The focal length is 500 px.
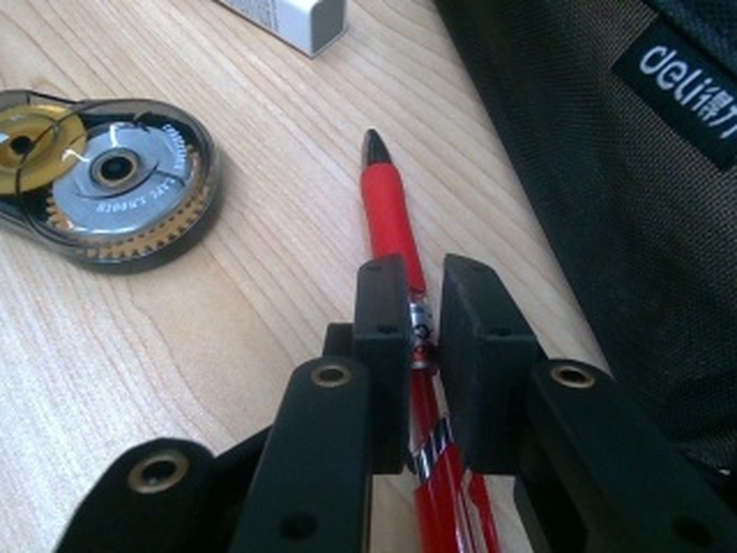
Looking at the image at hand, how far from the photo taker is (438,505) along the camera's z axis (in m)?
0.084

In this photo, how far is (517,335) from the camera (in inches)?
2.91

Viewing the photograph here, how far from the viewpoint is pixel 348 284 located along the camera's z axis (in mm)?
129

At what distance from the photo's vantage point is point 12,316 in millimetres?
121

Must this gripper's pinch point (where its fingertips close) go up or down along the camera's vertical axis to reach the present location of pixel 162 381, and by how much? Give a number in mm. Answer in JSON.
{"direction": "down", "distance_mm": 18}

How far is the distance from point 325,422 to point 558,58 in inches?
3.37

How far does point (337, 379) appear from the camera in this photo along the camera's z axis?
0.073 meters

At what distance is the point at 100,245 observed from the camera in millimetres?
118

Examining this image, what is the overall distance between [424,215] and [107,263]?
0.085m

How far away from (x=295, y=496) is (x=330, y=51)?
0.157m

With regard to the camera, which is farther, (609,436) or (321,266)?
(321,266)

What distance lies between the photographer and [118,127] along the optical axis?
13.2 cm

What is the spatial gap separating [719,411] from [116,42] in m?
0.200

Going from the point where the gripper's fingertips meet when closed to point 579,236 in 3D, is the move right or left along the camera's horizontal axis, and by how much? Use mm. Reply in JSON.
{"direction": "right", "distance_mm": 40}

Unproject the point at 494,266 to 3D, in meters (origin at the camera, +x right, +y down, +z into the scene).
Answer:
(0.034, -0.003, 0.134)

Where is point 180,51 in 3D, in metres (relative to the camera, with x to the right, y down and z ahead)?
(-0.063, -0.076, 0.169)

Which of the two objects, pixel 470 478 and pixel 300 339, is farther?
pixel 300 339

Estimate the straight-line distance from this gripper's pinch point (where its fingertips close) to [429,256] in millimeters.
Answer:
24

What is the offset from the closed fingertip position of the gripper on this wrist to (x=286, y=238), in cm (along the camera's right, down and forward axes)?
(-3.2, -1.7, 2.3)

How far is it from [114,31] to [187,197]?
9.2cm

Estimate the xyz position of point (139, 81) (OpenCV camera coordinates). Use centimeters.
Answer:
(-7.4, -6.3, 16.1)

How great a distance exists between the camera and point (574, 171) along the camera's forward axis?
10.9 cm

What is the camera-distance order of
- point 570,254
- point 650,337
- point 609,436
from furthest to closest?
point 570,254 → point 650,337 → point 609,436

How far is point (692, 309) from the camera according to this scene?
3.54 inches

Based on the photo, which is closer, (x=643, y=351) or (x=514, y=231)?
(x=643, y=351)

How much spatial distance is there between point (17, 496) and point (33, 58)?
0.137m

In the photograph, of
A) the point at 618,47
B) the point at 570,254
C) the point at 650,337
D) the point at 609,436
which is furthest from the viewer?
the point at 570,254
